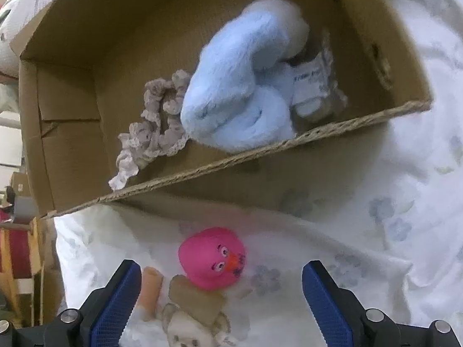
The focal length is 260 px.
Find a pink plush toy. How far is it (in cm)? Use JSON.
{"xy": [212, 257], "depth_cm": 15.7}
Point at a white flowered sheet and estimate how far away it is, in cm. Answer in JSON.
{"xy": [433, 214], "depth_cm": 11.6}
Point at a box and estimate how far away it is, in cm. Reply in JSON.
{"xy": [136, 16], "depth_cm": 20.6}
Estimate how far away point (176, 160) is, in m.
0.22
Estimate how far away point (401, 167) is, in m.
0.13
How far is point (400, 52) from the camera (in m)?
0.06
